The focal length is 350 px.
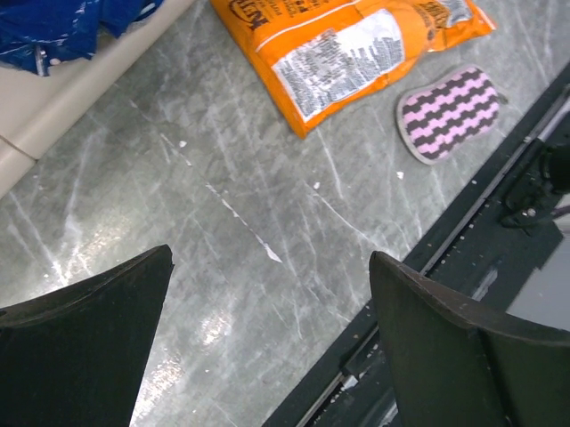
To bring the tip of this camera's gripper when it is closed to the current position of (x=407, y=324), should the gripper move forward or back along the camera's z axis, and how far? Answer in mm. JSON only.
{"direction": "back", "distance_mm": 48}

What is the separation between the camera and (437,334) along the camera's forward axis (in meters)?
0.08

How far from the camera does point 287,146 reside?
1.201 feet

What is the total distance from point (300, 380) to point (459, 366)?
1.052 feet

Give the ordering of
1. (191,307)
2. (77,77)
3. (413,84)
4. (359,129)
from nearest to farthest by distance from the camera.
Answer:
1. (77,77)
2. (191,307)
3. (359,129)
4. (413,84)

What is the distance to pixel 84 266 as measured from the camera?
304 mm

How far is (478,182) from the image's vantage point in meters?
0.45

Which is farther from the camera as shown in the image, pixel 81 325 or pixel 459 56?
pixel 459 56

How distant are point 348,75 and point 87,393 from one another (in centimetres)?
35.5

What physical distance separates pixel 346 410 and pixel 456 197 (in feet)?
0.93

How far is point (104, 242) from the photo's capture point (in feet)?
1.01

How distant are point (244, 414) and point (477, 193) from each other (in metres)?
0.38

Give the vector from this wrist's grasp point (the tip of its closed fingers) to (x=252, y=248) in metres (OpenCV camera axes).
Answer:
(-0.025, 0.015, 0.201)

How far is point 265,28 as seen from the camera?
13.00 inches

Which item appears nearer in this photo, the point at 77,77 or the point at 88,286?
the point at 88,286

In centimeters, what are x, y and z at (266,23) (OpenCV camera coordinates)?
(-1.6, -18.4, 33.1)

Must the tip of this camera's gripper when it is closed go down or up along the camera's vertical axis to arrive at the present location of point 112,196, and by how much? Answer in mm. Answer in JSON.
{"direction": "up", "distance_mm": 35}

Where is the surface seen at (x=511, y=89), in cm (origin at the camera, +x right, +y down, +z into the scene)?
(30.9, -17.2, 46.8)

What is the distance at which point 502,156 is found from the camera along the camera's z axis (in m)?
0.46

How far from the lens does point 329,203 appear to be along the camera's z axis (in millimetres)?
377

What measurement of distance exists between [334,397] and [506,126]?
40.7 centimetres

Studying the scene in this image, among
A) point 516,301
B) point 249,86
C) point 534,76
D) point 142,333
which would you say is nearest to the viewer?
point 142,333

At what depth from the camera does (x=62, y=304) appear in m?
0.08

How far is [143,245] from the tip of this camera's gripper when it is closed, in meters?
0.21

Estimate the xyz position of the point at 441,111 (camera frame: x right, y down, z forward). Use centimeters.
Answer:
(18.5, -12.2, 40.6)

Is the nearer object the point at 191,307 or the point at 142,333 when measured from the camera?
the point at 142,333

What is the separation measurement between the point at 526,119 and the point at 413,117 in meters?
0.21
